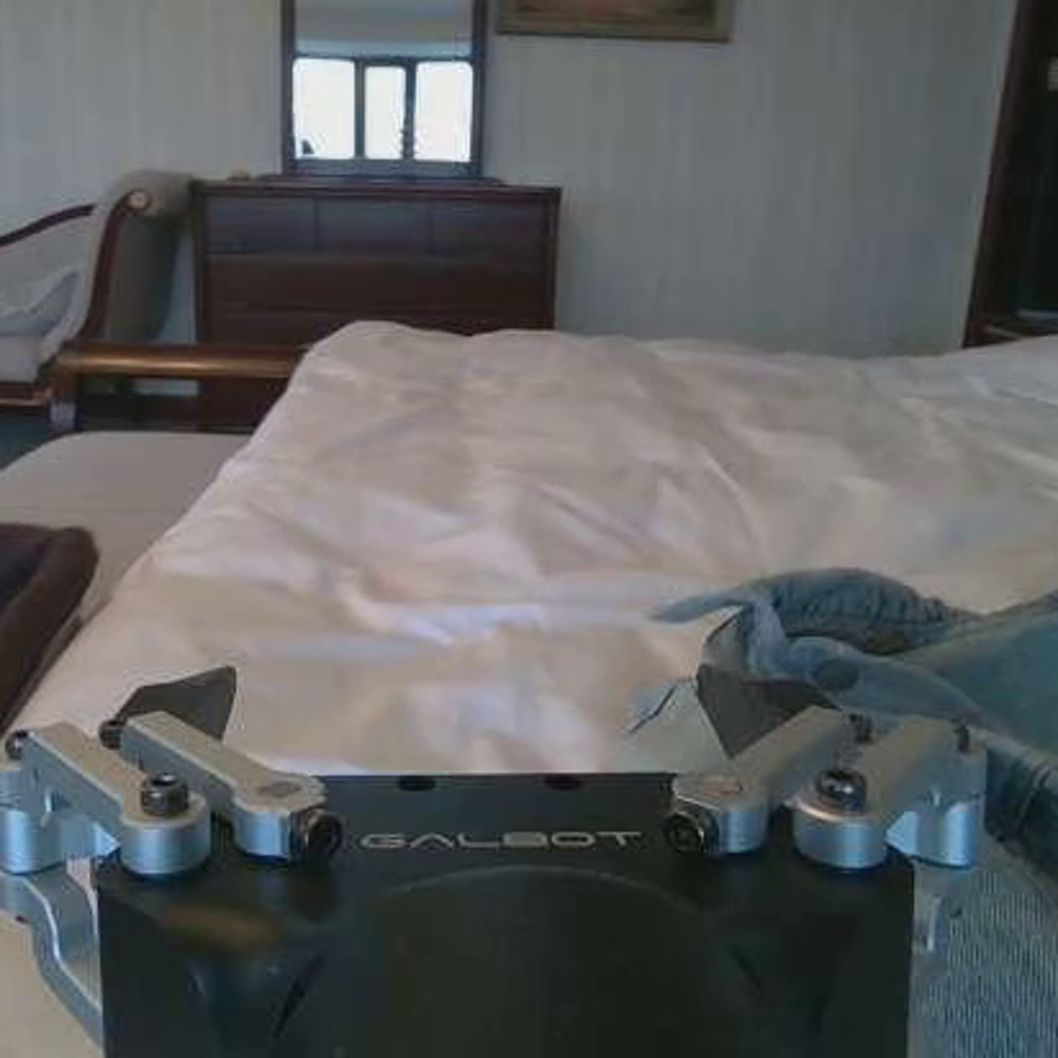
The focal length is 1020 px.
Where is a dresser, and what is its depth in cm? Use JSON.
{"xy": [299, 260], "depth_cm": 321.0}
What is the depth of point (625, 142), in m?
3.568
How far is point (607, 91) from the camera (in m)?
3.524
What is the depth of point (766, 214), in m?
3.621
